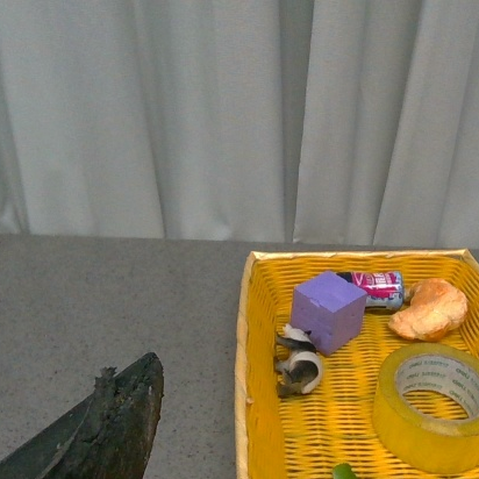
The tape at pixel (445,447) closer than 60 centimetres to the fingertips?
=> Yes.
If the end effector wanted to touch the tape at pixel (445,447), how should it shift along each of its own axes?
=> Right 9.8 centimetres; down 22.7 centimetres; forward 17.5 centimetres.
